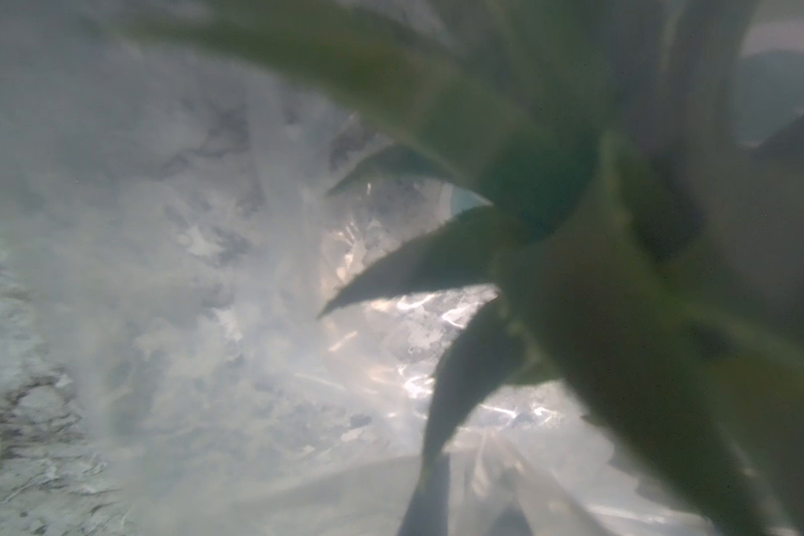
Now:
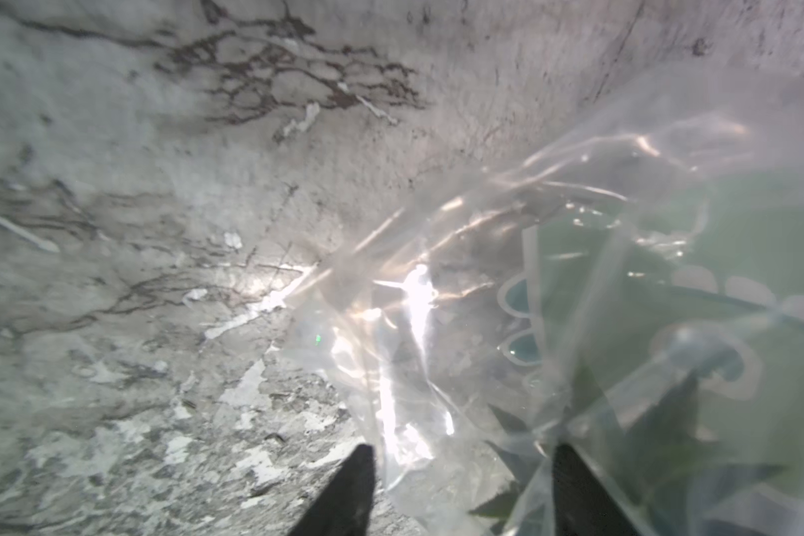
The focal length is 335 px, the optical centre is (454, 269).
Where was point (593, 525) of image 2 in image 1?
on the gripper
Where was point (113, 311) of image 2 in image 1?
[205, 152]
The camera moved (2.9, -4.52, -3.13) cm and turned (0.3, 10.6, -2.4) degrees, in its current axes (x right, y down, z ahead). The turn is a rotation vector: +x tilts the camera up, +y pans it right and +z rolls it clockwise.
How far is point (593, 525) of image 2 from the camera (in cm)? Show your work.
Match in image 1: it moves with the camera, so can't triangulate
Estimated depth ≈ 6.7 cm
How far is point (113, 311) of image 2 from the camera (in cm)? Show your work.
Match in image 1: (205, 152)
Lens distortion: small
With the camera's turn undone = (205, 152) rotated by (-0.3, -10.6, 2.4) degrees = (99, 120)
Parallax in y = 120 - 311 = -191 px
Pixels from centre = 120 - 269 = -149 px
Depth = (focal length · move down - pixels from centre · move ahead) / parallax = (335 · (-4.52) - (-149) · (-3.13)) / (-191) = (-1514.2 - 466.37) / (-191) = -1980.57 / (-191) = 10.4 cm
